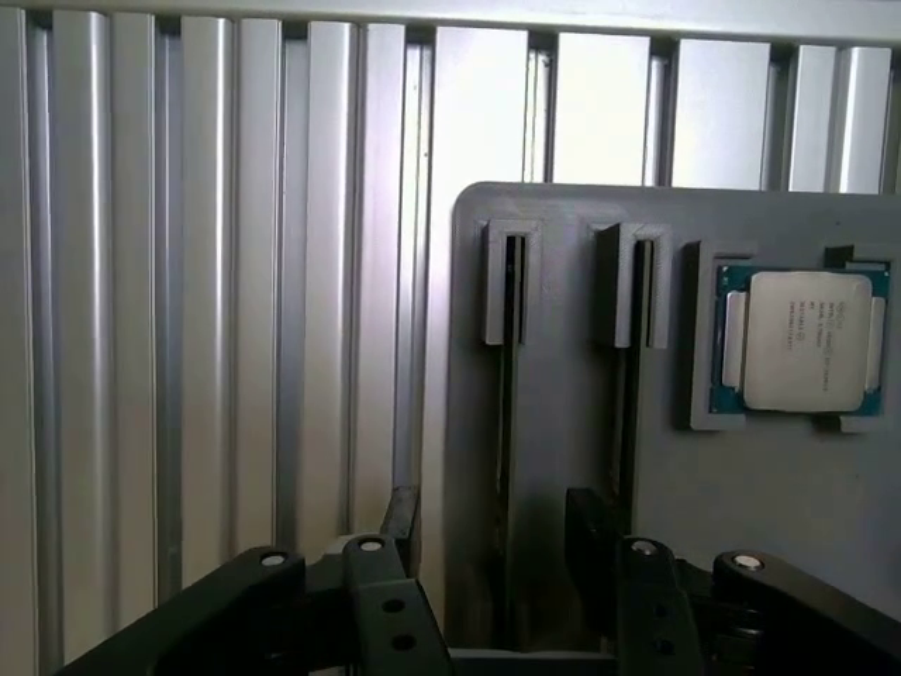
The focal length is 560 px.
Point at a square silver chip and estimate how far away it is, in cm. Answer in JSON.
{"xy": [808, 317], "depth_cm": 16.4}
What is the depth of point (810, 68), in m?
0.180
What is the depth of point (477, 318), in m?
0.177
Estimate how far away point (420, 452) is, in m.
0.185
